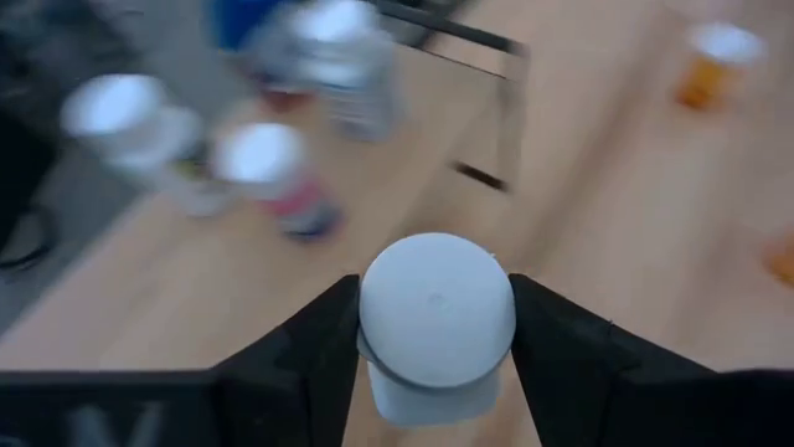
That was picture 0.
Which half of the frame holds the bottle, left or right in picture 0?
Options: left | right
left
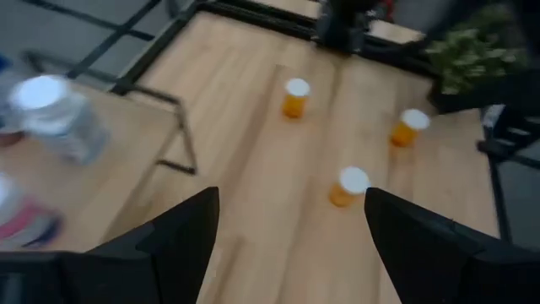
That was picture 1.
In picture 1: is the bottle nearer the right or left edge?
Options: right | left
left
